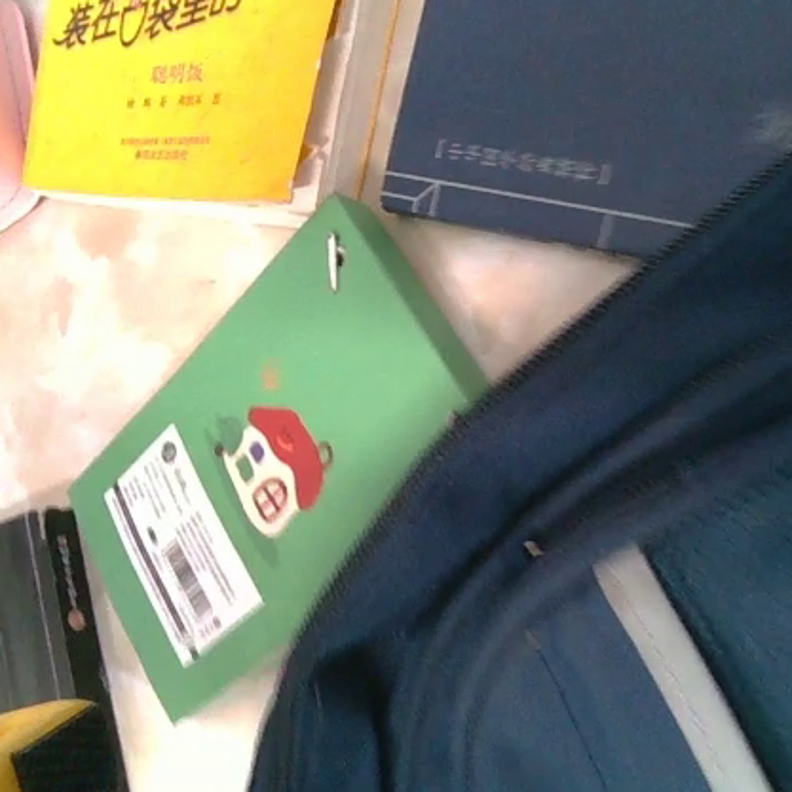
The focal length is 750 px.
(1) Sideways, where's the green booklet at <282, 466> compared to the fingertips in metres? Number only. Use signs: + is right.
Solution: -0.054
(2) How far away along the pointing direction is the green booklet at <282, 466> from the gripper fingertips in metres? Number only.
Solution: 0.122
